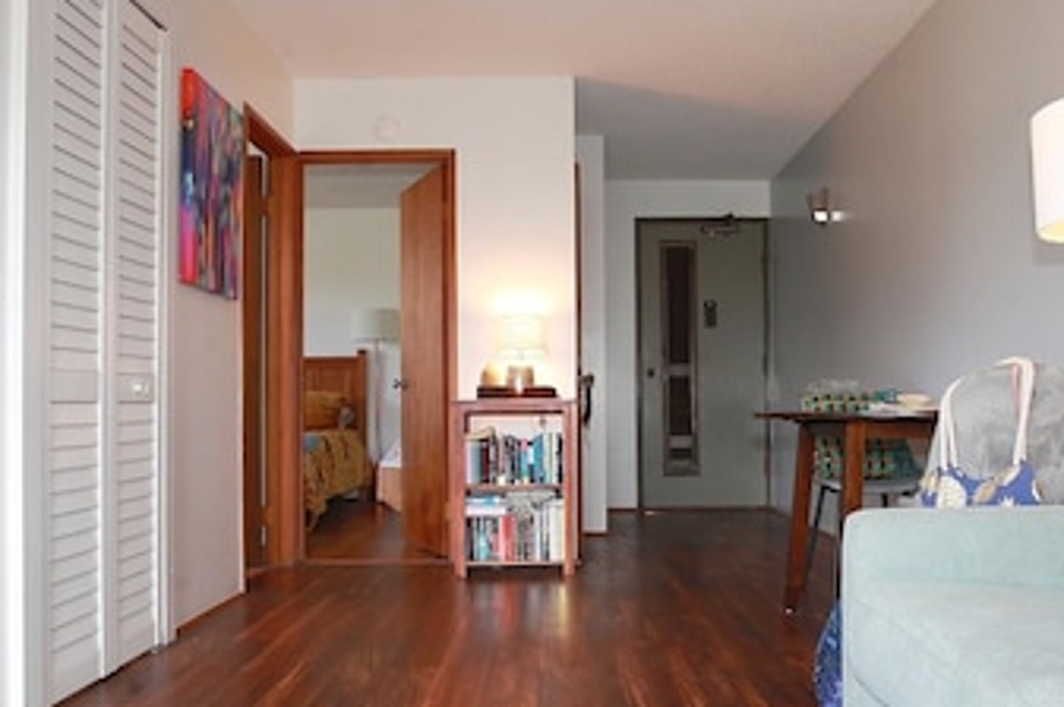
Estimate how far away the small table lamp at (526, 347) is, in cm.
437.5
